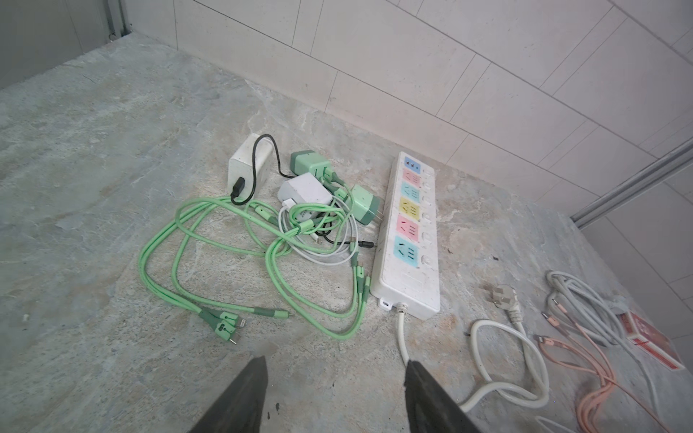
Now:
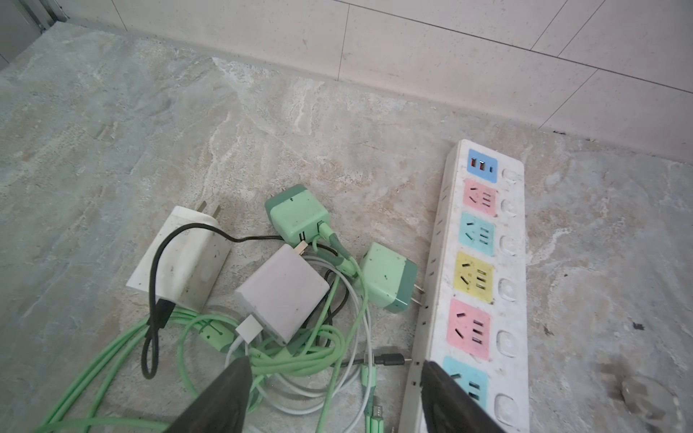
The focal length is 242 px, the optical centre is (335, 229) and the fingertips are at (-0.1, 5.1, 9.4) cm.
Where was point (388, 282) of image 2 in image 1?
[365, 201]
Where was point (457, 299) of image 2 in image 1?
[401, 215]
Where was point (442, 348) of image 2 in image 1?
[394, 232]
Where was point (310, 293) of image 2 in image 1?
[324, 195]
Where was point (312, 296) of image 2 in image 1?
[325, 197]
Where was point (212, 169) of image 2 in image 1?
[251, 136]
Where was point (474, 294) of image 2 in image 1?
[409, 215]
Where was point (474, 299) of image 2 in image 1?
[409, 217]
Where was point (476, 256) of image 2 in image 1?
[410, 201]
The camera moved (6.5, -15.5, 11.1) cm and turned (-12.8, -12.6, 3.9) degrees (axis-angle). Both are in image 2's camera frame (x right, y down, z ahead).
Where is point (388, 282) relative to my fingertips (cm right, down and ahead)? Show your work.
In image 1: (365, 201)
Lens distortion: small
Without the rotation = (365, 201) rotated by (12.8, 12.6, -3.9) degrees = (421, 136)
Parallax in y = 136 - 282 = -146 px
Pixels from centre = 136 - 229 = -93 px
Depth = (focal length × move down - pixels from centre × move ahead) / parallax = (242 × (-15.5) - (-93) × 11.1) / (-146) = (-3751 - (-1032.3)) / (-146) = -2718.7 / (-146) = 18.6 cm
Right of the camera ≈ 4.1 cm
Down from the camera ≈ 3.8 cm
Offset = (right, down, depth) - fingertips = (4.1, 3.8, 18.6) - (-0.1, 5.1, 9.4) = (4.2, -1.3, 9.2) cm
Between the fingers? no
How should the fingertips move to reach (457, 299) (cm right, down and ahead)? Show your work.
In image 1: (401, 215)
Lens distortion: small
Without the rotation = (401, 215) rotated by (12.8, 12.6, -3.9) degrees = (464, 148)
Parallax in y = 148 - 299 = -151 px
Pixels from centre = 148 - 229 = -81 px
Depth = (focal length × move down - pixels from centre × move ahead) / parallax = (242 × (-15.5) - (-81) × 11.1) / (-151) = (-3751 - (-899.1)) / (-151) = -2851.9 / (-151) = 18.9 cm
Right of the camera ≈ 9.5 cm
Down from the camera ≈ 5.1 cm
Offset = (right, down, depth) - fingertips = (9.5, 5.1, 18.9) - (-0.1, 5.1, 9.4) = (9.6, 0.0, 9.5) cm
Between the fingers? no
